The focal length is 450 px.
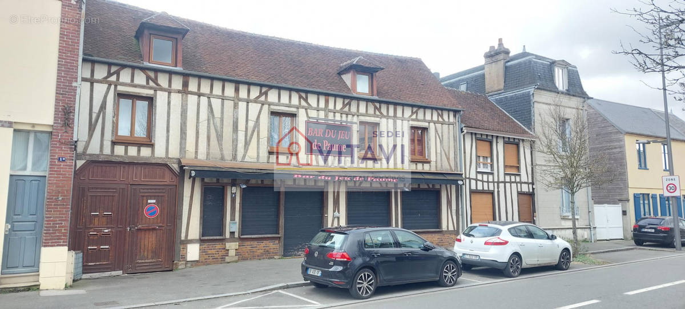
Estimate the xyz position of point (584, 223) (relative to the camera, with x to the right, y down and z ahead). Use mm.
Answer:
(11540, 3270, 21625)

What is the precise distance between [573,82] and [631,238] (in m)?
8.49

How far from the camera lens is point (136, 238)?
1183 cm

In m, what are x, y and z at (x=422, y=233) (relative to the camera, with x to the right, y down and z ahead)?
(2.96, 2.93, 16.70)

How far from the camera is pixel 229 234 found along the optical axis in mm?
13156

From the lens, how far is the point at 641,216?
2384cm

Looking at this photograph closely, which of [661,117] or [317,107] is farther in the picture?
[661,117]

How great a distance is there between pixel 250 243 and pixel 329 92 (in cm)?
549

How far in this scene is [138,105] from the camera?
12.3 m

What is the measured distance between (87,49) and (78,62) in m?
2.17

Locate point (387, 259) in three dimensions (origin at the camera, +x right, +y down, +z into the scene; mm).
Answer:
(920, 2130, 9188)

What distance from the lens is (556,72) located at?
22.1 m

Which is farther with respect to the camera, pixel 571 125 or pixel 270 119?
pixel 571 125

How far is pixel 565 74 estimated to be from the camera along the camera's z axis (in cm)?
2242

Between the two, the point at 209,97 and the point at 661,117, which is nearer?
the point at 209,97

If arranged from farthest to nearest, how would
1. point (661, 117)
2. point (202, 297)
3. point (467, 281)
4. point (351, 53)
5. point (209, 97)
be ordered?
point (661, 117), point (351, 53), point (209, 97), point (467, 281), point (202, 297)

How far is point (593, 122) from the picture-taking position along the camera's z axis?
26094mm

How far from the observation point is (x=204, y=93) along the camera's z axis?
1308 centimetres

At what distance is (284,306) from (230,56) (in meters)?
9.26

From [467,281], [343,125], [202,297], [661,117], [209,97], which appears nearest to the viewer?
[202,297]

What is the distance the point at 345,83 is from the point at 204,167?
20.9 feet

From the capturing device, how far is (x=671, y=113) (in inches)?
1359

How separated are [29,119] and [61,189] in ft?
5.30
